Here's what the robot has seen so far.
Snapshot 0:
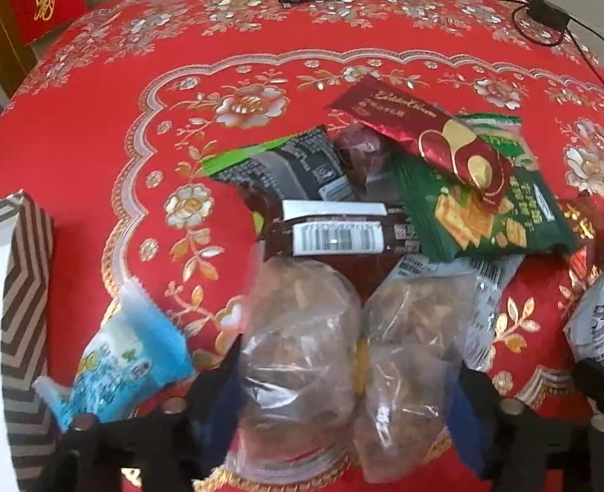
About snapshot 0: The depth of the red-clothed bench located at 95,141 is 7.6in.
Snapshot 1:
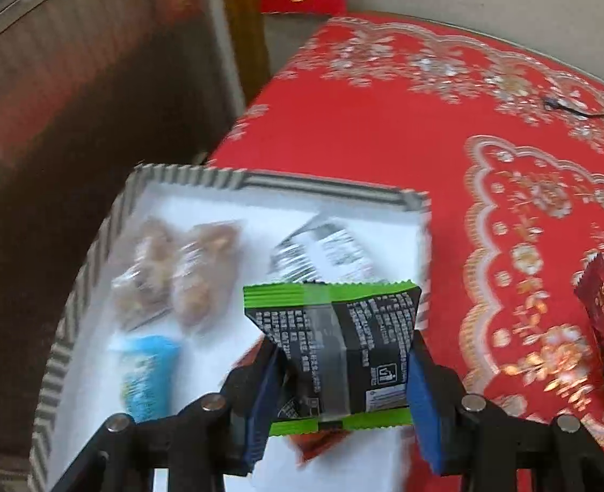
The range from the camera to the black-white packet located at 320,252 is 7.8in.
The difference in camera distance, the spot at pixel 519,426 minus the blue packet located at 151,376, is -4.1in.
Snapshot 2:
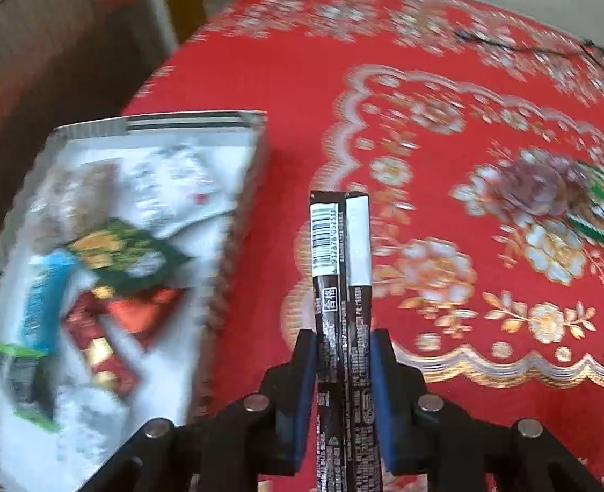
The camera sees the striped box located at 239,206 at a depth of 7.6in.
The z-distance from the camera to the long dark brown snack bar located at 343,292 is 4.9in.
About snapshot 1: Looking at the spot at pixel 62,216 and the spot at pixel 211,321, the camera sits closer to the spot at pixel 211,321.
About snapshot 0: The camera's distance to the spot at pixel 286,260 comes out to 4.5in.
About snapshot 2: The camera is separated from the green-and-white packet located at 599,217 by 7.0in.
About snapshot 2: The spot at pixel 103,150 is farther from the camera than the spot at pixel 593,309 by 3.6in.
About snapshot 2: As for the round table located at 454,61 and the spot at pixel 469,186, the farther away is the round table located at 454,61.
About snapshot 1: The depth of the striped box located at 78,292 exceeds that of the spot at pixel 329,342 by 3.6in.
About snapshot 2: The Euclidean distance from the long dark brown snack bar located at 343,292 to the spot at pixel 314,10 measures 16.1in.
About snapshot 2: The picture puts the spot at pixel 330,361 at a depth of 4.5in.
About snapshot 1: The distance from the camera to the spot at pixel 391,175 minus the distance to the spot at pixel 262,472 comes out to 4.1in.
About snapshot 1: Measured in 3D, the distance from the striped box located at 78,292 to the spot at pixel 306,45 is 15.6in.
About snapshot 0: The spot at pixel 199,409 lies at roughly 3.0in from the camera.
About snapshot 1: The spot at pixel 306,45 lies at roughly 15.4in from the camera.
